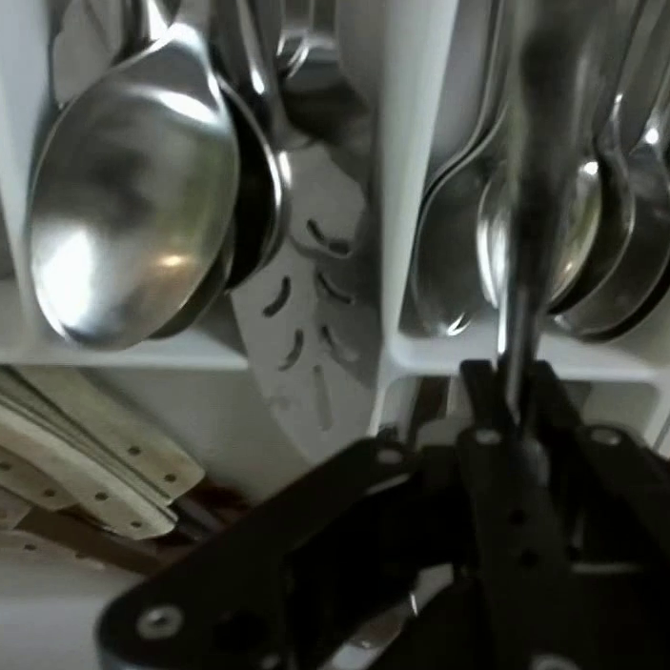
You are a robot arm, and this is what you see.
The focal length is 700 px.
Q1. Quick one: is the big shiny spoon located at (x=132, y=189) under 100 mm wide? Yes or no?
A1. yes

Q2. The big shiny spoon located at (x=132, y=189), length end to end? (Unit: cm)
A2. Around 9.1 cm long.

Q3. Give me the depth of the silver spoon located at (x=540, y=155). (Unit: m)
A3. The depth is 0.144 m.

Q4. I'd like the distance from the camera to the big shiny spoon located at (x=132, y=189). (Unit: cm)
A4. It's about 20.1 cm away.

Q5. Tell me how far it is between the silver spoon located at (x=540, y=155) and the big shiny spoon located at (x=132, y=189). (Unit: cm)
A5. It's about 11.8 cm.

